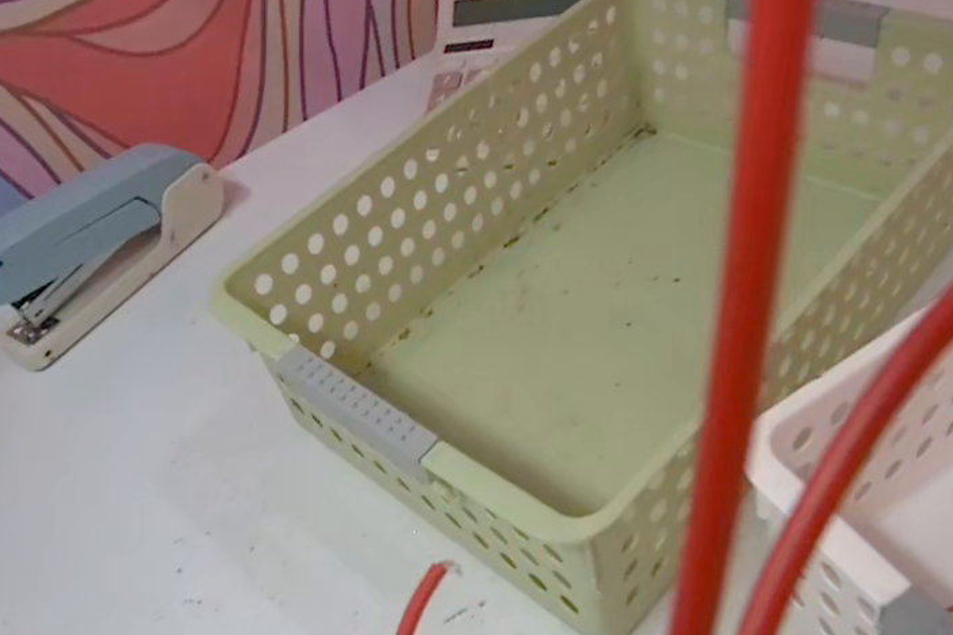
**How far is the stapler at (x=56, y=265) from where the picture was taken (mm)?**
I'd estimate 495 millimetres.

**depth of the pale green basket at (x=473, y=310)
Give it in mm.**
Somewhere near 460 millimetres.

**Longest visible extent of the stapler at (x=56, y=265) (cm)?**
My estimate is 14.0 centimetres.

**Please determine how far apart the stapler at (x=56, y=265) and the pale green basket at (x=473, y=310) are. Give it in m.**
Somewhere around 0.230 metres.

